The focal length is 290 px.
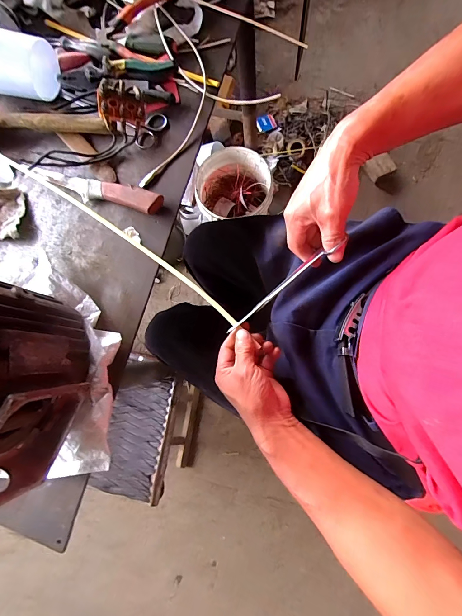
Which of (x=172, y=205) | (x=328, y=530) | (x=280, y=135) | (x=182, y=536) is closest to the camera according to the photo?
(x=328, y=530)

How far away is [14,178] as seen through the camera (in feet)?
1.543

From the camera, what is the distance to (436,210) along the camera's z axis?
3.488 feet

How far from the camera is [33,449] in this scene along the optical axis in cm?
32.5

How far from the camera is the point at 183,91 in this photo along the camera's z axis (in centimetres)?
47.4

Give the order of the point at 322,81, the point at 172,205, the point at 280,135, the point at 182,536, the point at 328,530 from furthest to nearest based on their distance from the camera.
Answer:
1. the point at 322,81
2. the point at 280,135
3. the point at 182,536
4. the point at 172,205
5. the point at 328,530

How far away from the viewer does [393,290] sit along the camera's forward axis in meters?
0.303

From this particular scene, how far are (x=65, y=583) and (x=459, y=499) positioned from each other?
4.004 ft

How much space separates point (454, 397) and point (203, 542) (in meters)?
0.995

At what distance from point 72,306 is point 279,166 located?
0.943m

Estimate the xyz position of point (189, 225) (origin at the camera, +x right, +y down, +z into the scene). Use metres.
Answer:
(-0.159, -0.313, 1.118)

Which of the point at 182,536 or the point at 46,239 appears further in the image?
the point at 182,536

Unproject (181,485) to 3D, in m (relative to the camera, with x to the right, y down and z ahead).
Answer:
(-0.163, 0.580, 0.956)

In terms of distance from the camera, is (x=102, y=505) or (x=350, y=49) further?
(x=350, y=49)

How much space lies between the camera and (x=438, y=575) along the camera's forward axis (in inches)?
9.87

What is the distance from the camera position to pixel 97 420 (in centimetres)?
34.3

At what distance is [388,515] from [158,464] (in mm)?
563

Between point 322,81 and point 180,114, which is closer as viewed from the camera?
point 180,114

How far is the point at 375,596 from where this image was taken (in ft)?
0.868

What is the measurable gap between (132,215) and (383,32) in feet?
5.014

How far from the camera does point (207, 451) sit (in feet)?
3.211

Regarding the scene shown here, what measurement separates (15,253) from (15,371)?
266 mm

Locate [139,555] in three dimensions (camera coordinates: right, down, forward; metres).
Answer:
(-0.287, 0.779, 0.925)
